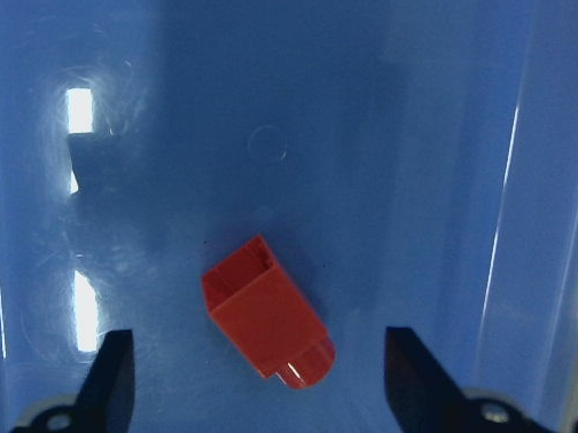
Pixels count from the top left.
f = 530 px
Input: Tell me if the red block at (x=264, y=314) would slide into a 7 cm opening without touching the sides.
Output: yes
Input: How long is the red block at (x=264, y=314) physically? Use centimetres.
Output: approximately 5.9 cm
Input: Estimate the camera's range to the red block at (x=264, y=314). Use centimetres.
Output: approximately 19.7 cm
